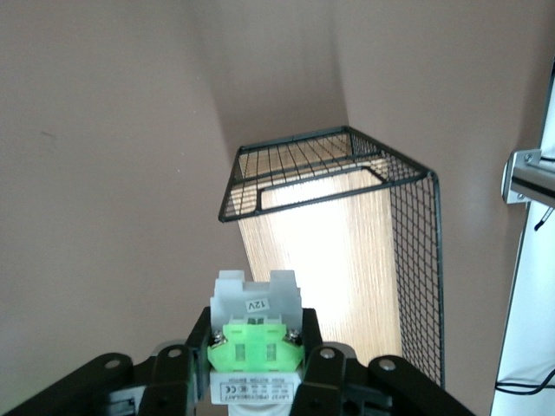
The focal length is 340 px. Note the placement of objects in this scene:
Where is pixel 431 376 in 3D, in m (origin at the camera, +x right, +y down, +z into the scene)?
(0.205, 0.223, 0.451)

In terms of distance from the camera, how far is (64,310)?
547 mm

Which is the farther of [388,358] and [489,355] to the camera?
[489,355]

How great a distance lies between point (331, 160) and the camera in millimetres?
322

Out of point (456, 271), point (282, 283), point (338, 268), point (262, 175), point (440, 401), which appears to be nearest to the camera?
point (440, 401)

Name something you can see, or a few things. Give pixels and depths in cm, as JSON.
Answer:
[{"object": "red button", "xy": [253, 334], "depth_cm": 13.3}, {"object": "wooden tray", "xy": [347, 251], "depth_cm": 35.2}]

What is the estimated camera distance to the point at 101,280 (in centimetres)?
53.1

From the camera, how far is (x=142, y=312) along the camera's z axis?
0.557 metres

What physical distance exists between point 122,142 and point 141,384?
41.6cm

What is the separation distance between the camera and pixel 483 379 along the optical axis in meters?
0.657

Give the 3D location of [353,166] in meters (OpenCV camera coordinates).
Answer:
(0.062, -0.038, 0.285)

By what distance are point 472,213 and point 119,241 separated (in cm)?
54.8

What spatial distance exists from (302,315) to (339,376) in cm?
3.8

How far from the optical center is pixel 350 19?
0.418 m

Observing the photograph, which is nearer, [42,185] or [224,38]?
[224,38]

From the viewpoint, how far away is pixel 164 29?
410 mm

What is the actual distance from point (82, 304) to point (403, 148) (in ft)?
1.837

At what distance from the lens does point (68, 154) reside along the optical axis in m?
0.458
